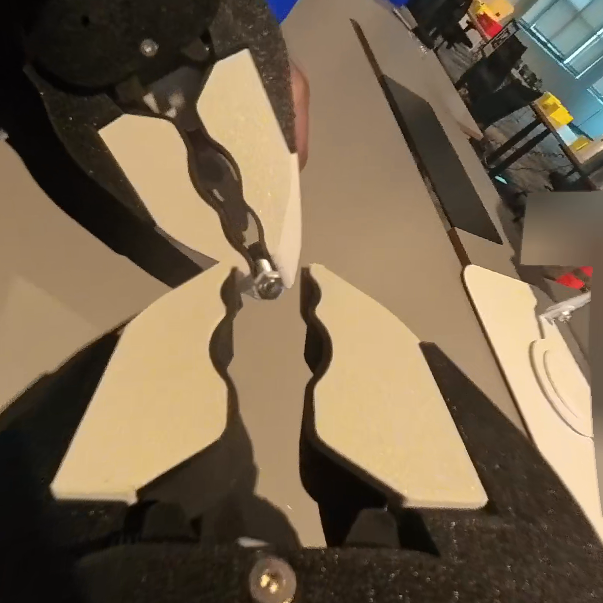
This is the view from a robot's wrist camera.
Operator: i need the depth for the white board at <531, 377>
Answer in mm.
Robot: approx. 354 millimetres
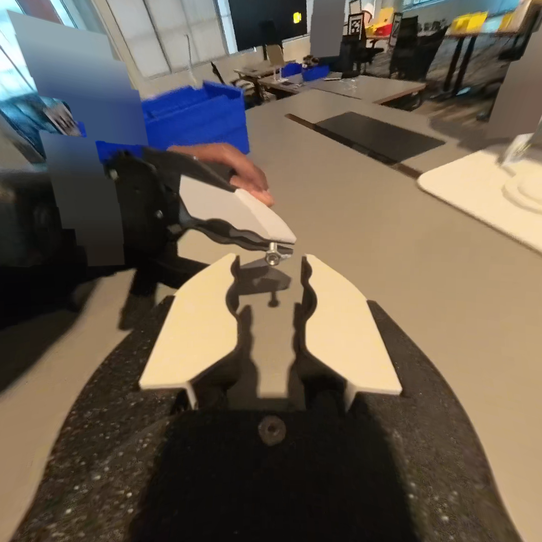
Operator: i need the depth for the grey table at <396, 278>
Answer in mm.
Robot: approx. 211 millimetres
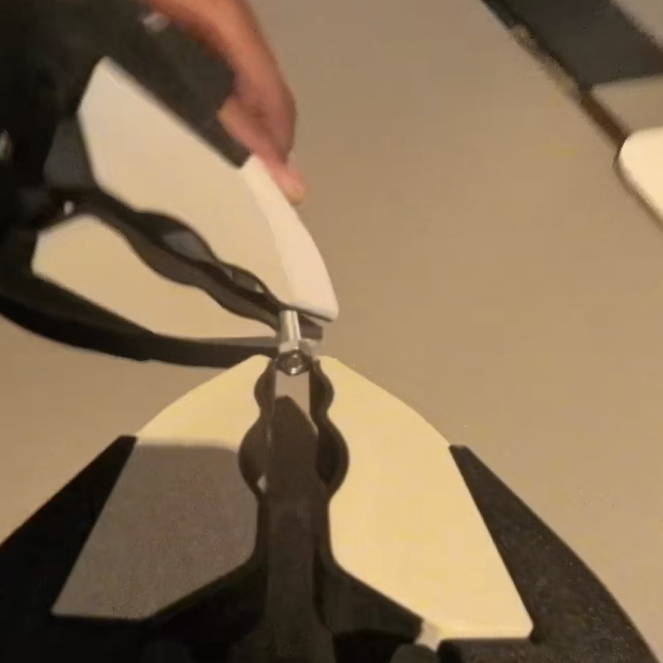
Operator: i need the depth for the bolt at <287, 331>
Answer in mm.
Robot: approx. 146 millimetres
